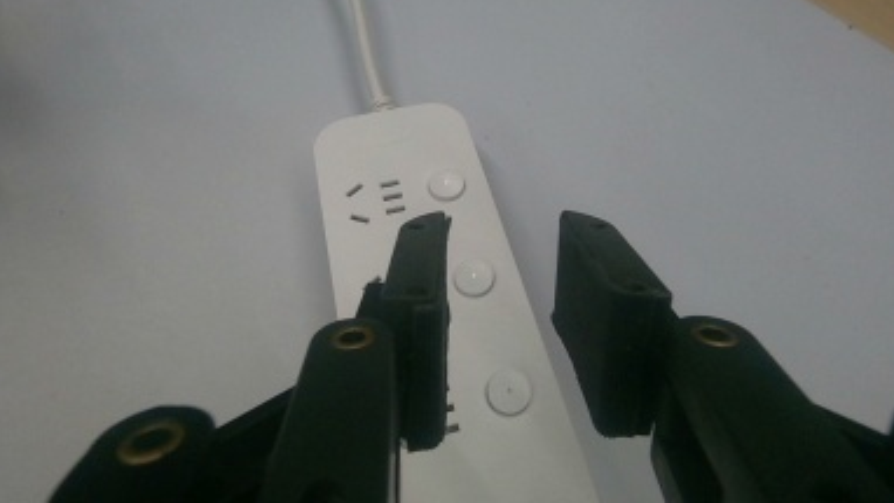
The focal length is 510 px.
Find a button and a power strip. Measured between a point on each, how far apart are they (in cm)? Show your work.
Button: pixel (509, 387), depth ≈ 16.2 cm
Power strip: pixel (399, 169), depth ≈ 20.7 cm
Gap across the image ≈ 8.4 cm
Depth gap = 20.7 - 16.2 = 4.5 cm
Straight-line distance = √(gap across the image² + depth gap²) = √(8.4² + 4.5²) = 9.5 cm
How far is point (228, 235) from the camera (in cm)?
22.7
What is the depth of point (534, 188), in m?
0.24
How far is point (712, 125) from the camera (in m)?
0.26
